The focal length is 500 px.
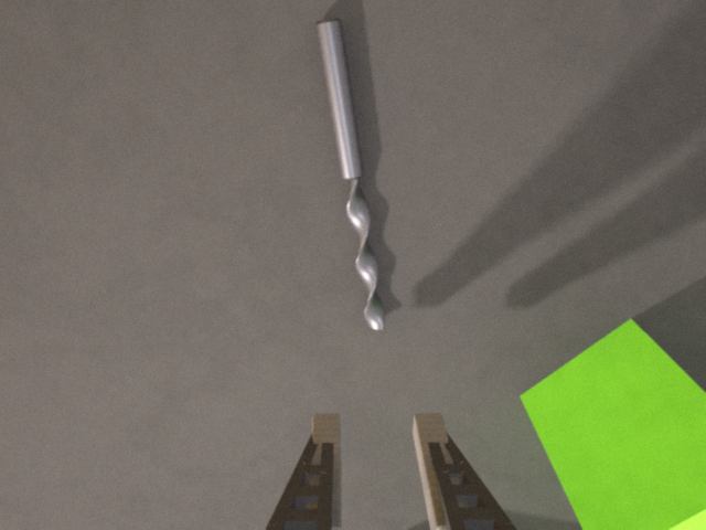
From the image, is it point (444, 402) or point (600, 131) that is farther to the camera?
point (444, 402)

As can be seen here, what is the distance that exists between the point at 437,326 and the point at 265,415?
0.229 feet

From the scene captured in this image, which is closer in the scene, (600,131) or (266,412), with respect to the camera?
(600,131)

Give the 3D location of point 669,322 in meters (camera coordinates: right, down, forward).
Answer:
(0.104, 0.019, 0.164)

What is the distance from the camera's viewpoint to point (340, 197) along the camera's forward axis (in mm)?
146

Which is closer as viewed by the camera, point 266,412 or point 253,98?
point 253,98

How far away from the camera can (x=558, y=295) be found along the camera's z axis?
16.0 cm

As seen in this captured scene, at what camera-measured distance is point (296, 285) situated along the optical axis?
15.8 cm

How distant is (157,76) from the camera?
0.435 feet

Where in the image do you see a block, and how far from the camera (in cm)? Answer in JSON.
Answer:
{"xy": [626, 435], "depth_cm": 13.7}

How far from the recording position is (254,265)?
0.15 meters

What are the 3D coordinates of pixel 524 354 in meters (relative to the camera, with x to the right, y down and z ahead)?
(0.058, 0.030, 0.169)

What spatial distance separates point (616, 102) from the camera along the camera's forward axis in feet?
0.45

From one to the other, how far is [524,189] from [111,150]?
118 millimetres

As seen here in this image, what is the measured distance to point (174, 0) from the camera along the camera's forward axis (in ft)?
0.41

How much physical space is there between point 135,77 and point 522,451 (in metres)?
0.18

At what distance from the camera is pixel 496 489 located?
0.20 m

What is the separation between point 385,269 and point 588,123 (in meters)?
0.07
